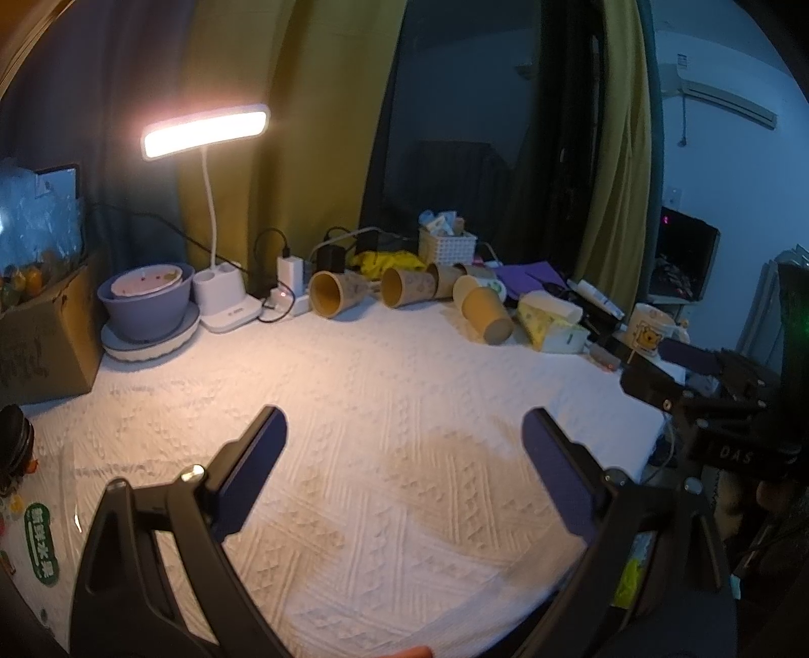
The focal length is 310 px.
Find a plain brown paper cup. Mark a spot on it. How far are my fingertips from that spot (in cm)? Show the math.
Where the fingertips would meet: pixel (400, 408), depth: about 13.1 cm
Plain brown paper cup: pixel (403, 286), depth: about 51.9 cm
Ahead = object depth - fingertip depth = 51.9 - 13.1 = 38.8 cm
Right of the fingertips: about 0.4 cm
Down from the fingertips: about -10.4 cm
Straight-line distance = sqrt(ahead^2 + right^2 + down^2) = sqrt(38.8^2 + 0.4^2 + (-10.4)^2) = 40.2 cm
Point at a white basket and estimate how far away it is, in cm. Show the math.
Position in the image: (450, 250)
Opposite edges: (419, 246), (475, 250)
Apparent size = sqrt((475 - 419)^2 + (250 - 246)^2) = 56 px
Real size: about 12.0 cm
Distance from the camera = focal length * real size / apparent size = 310 * 12.0 / 56 = 66.4 cm
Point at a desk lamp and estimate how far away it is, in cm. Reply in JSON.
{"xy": [226, 307], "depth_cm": 44.8}
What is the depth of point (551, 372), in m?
0.411
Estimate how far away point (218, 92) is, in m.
0.286
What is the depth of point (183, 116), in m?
0.204
